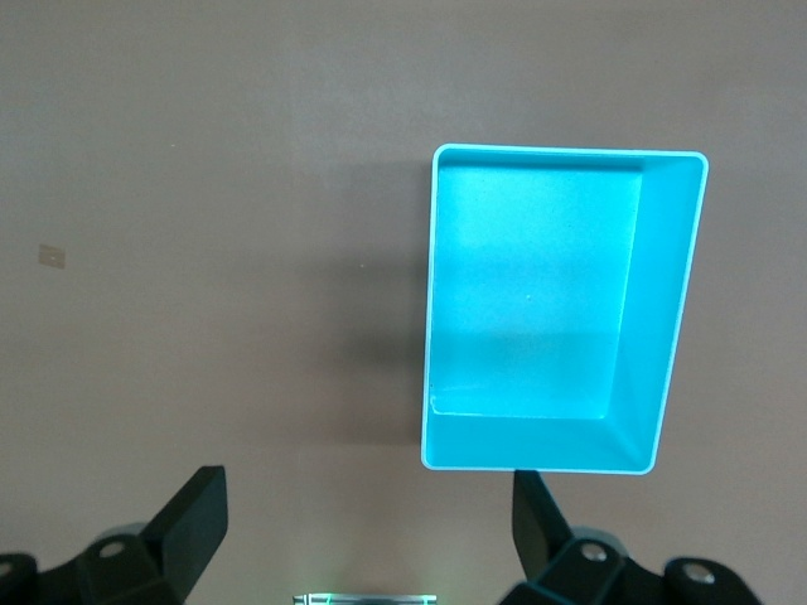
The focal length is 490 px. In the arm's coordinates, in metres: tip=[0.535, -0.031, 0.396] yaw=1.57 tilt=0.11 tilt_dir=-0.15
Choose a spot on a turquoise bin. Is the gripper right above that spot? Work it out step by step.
Turquoise bin: pixel (561, 251)
Spot straight below the gripper: (399, 277)
Gap right in the picture ≈ 0.181 m
Gap up in the picture ≈ 0.029 m
Picture right, in the arm's axes = (cos(yaw), sin(yaw)) = (cos(1.57), sin(1.57)) = (0.001, 1.000)
Picture up, in the arm's axes = (-sin(yaw), cos(yaw)) = (-1.000, 0.001)
Move = gap right * picture right + gap up * picture up = 0.181 * (0.001, 1.000) + 0.029 * (-1.000, 0.001) = (-0.029, 0.181) m
Goal = tip + move = (0.535, -0.031) + (-0.029, 0.181) = (0.506, 0.150) m
Distance to move = sqrt((-0.029)^2 + 0.181^2) = 0.183 m
Lined up (within 0.02 m)? 0.183 >= 0.02, so no
